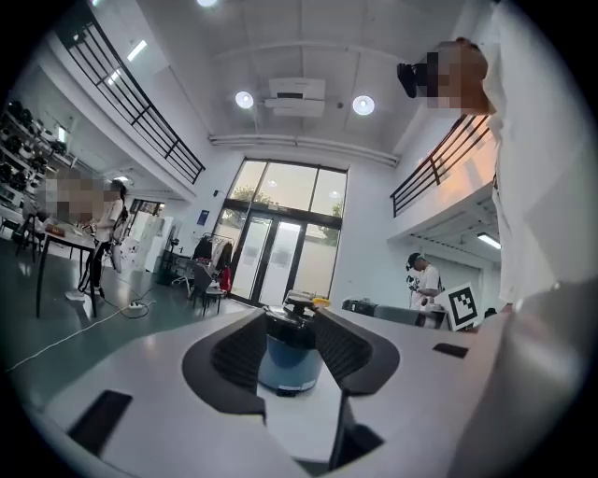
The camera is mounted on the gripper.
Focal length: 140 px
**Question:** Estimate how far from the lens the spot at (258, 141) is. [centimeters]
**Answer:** About 416.5 cm

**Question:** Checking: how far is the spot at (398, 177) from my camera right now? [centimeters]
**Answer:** About 339.1 cm

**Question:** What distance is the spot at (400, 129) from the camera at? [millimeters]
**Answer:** About 2793 mm

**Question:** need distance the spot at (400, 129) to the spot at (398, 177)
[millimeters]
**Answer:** About 1424 mm

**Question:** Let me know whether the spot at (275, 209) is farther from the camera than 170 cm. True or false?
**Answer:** True

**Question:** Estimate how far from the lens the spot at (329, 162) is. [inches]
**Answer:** About 163.6 in

